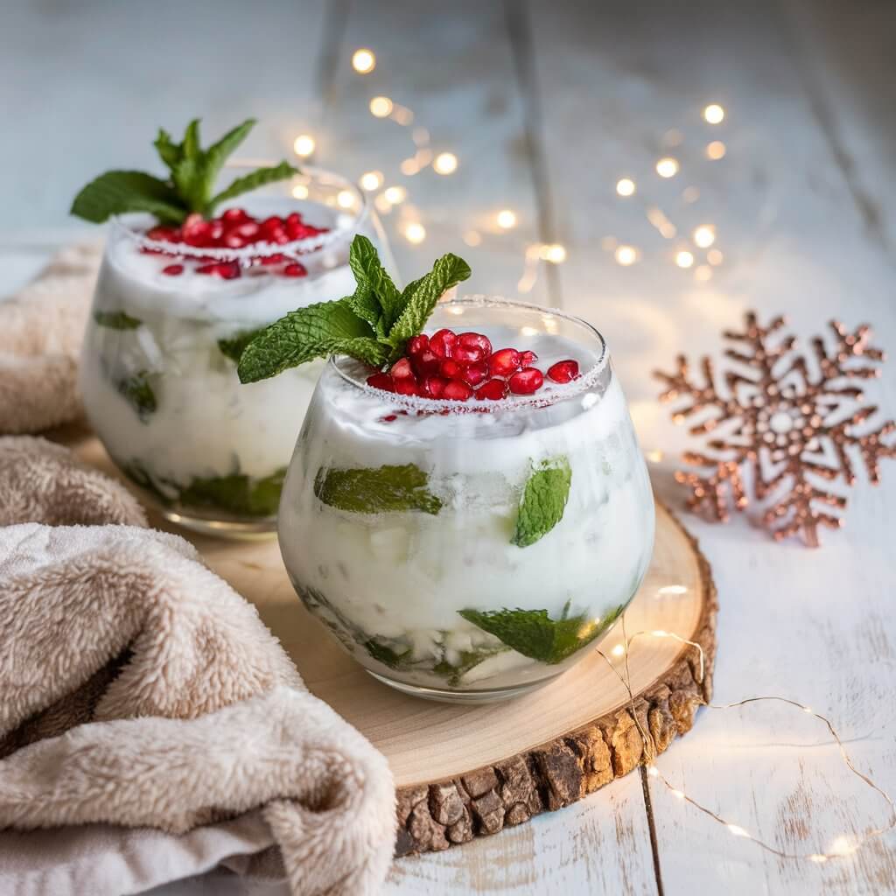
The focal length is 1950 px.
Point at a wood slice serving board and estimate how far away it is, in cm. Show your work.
Location: (514, 733)
Endpoints: (66, 442), (694, 715)
Apparent size = sqrt((694 - 66)^2 + (715 - 442)^2) = 685 px
Physical size: about 18.3 cm
Depth = focal length * physical size / apparent size = 1950 * 18.3 / 685 = 52.1 cm
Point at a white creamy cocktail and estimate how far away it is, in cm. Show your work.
Location: (471, 510)
Endpoints: (352, 652), (605, 348)
Apparent size = sqrt((605 - 352)^2 + (652 - 348)^2) = 396 px
Physical size: about 9.9 cm
Depth = focal length * physical size / apparent size = 1950 * 9.9 / 396 = 48.8 cm
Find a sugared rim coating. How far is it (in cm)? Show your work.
Location: (506, 402)
Endpoints: (349, 383), (607, 353)
Apparent size = sqrt((607 - 349)^2 + (383 - 353)^2) = 260 px
Physical size: about 6.4 cm
Depth = focal length * physical size / apparent size = 1950 * 6.4 / 260 = 48.0 cm
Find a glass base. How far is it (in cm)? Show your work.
Location: (462, 696)
Endpoints: (364, 670), (550, 681)
Apparent size = sqrt((550 - 364)^2 + (681 - 670)^2) = 186 px
Physical size: about 5.0 cm
Depth = focal length * physical size / apparent size = 1950 * 5.0 / 186 = 52.4 cm
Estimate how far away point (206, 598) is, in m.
0.500
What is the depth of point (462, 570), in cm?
47.9
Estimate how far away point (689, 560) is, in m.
0.592
